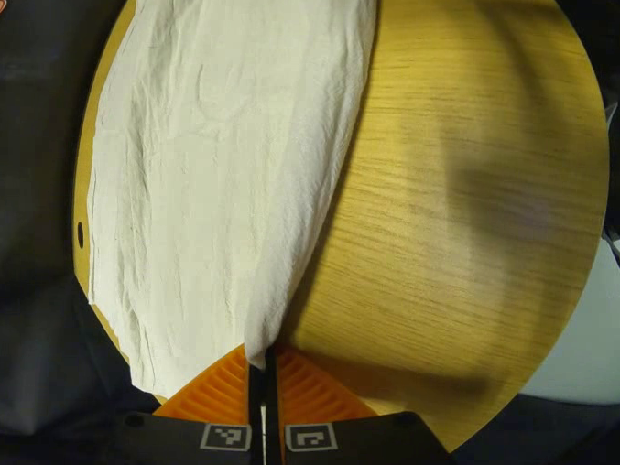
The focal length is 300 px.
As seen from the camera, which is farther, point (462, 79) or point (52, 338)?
point (52, 338)

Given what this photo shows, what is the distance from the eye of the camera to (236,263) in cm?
14.6

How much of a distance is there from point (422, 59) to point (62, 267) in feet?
2.384

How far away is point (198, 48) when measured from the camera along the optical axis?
0.497ft

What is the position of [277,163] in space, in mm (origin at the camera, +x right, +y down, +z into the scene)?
(-14, -34, 125)

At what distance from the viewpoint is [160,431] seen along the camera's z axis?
0.057 metres

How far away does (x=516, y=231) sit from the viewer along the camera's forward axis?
2.96 inches

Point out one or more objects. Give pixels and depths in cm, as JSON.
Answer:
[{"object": "light wood-grain counter", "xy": [471, 163], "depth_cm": 8.1}]

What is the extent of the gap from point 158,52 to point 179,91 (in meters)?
0.069

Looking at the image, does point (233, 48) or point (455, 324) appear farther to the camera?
point (233, 48)

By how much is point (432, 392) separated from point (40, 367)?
0.720 m

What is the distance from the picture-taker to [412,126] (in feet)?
0.297

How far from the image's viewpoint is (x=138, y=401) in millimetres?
541

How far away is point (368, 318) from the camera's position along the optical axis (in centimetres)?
11.0

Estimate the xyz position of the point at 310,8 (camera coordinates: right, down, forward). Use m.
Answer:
(0.006, -0.117, 0.098)

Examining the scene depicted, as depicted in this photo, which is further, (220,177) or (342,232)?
(220,177)

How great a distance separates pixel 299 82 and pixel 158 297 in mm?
199

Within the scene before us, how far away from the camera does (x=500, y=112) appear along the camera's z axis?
7.2 centimetres
